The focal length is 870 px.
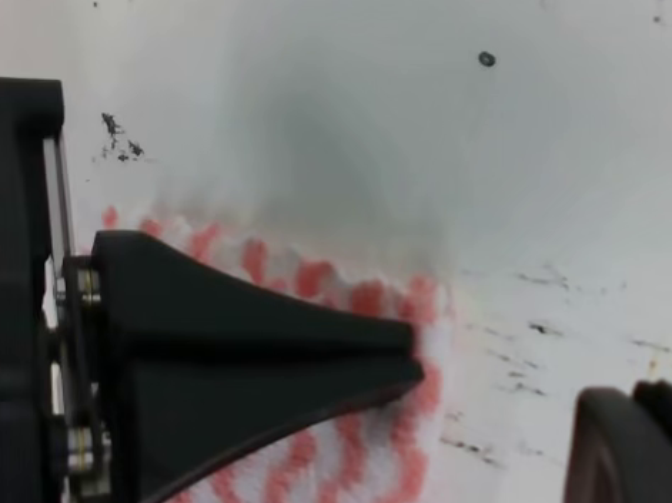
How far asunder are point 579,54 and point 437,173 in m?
0.041

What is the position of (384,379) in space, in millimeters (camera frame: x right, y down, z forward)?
(10, 25, 172)

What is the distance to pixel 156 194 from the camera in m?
0.231

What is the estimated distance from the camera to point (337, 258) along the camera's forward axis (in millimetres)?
215

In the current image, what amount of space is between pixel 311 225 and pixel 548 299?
0.196 ft

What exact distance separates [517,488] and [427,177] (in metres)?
0.077

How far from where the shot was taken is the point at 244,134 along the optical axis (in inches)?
8.78

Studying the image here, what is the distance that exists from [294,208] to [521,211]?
56 mm

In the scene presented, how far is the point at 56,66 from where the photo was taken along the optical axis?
23.9cm

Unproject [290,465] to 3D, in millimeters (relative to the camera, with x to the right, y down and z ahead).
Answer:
(-11, 49, 199)

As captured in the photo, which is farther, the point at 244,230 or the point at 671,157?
the point at 244,230

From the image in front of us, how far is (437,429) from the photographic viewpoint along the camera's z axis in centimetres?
20.6

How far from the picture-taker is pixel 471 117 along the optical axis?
20.6 cm

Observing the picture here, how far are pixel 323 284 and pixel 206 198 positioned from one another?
0.042 m

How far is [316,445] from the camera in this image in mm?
198

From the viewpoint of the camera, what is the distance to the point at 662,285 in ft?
0.645

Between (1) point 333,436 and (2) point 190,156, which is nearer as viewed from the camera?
(1) point 333,436

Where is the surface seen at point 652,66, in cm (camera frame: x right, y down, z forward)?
(6.9, -4.0, 19.5)

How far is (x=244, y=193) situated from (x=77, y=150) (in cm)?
5.2

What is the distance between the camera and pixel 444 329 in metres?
0.202
